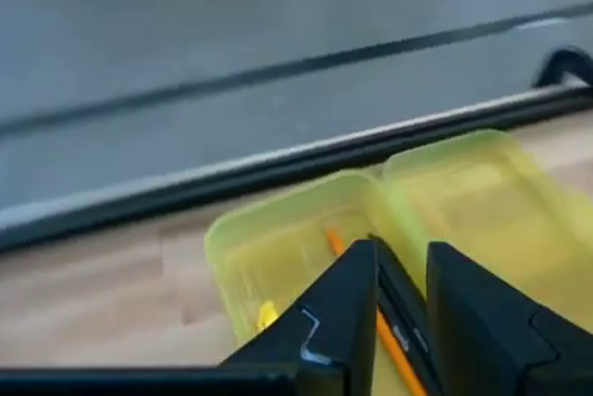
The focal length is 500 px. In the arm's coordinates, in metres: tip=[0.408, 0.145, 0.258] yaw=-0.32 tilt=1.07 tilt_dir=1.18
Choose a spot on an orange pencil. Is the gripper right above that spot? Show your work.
Orange pencil: pixel (388, 339)
Spot straight below the gripper: below the image
Offset right in the image: about 0.041 m
Offset up in the image: about 0.082 m
Image right, in the arm's axes = (cos(yaw), sin(yaw)) = (cos(-0.32), sin(-0.32)) = (0.949, -0.315)
Image up, in the arm's axes = (-sin(yaw), cos(yaw)) = (0.315, 0.949)
Move = offset right * image right + offset up * image up = 0.041 * (0.949, -0.315) + 0.082 * (0.315, 0.949) = (0.065, 0.065) m
Goal = tip + move = (0.408, 0.145) + (0.065, 0.065) = (0.473, 0.210) m
Length of the move = sqrt(0.065^2 + 0.065^2) = 0.092 m
Lined up (within 0.02 m)? 0.092 >= 0.02, so no
